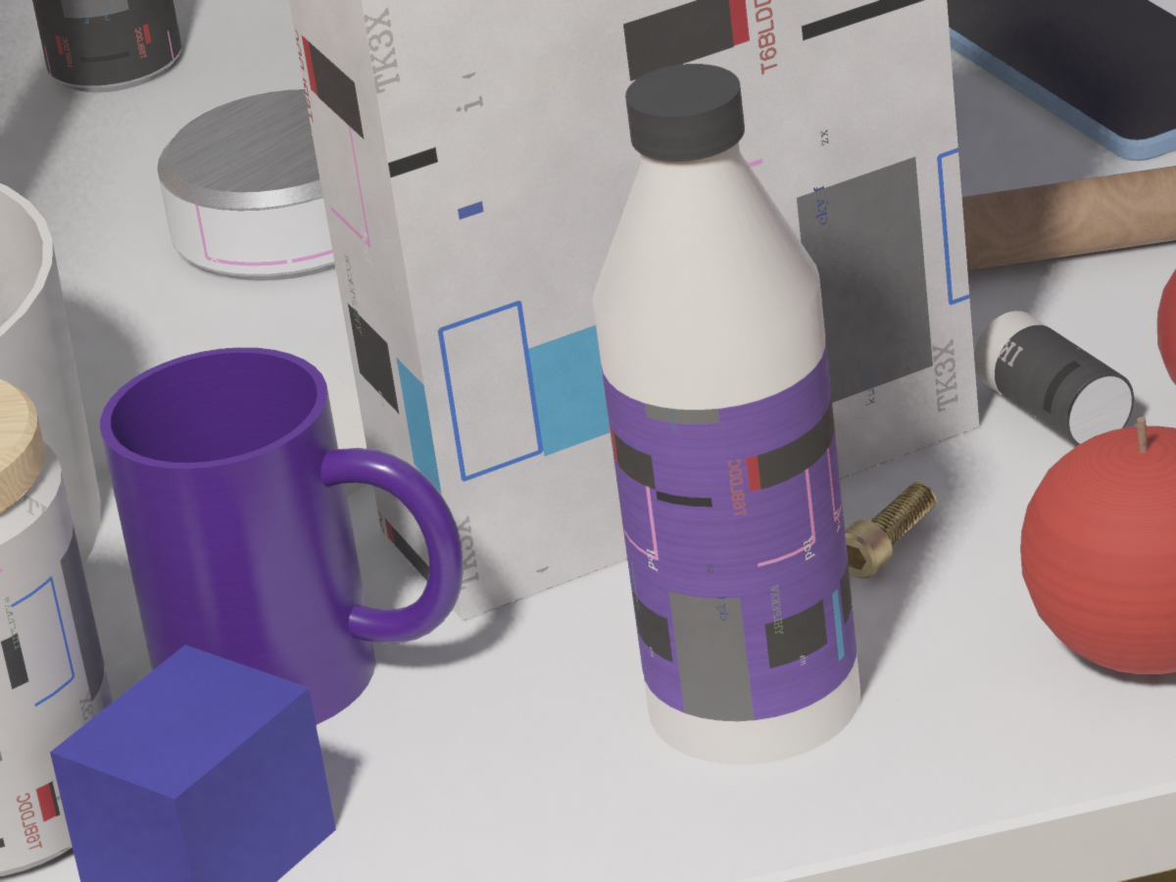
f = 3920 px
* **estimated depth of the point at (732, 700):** 108 cm
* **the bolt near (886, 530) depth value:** 117 cm
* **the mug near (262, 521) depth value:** 109 cm
